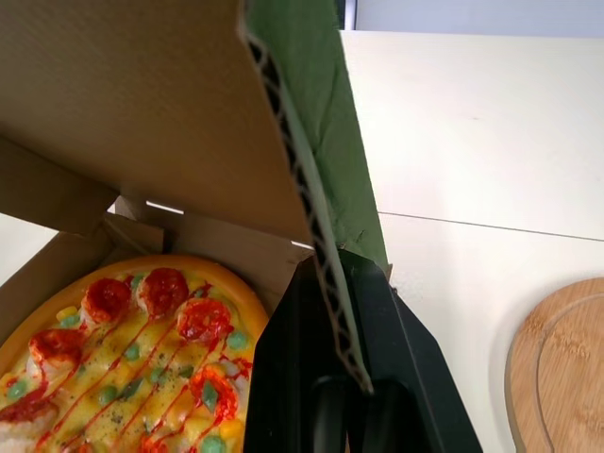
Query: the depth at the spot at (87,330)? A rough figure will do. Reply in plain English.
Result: The spot at (87,330) lies at roughly 23 centimetres from the camera.
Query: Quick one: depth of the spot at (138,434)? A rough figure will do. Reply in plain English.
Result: From the lens, the spot at (138,434) is about 19 centimetres away.
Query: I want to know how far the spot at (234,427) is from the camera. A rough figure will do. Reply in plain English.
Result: The camera sees the spot at (234,427) at a depth of 19 centimetres.
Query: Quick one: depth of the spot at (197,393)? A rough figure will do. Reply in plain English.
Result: In camera coordinates, the spot at (197,393) has a depth of 20 centimetres.
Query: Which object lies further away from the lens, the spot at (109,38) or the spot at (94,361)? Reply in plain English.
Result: For the spot at (109,38) versus the spot at (94,361), the deeper object is the spot at (94,361).
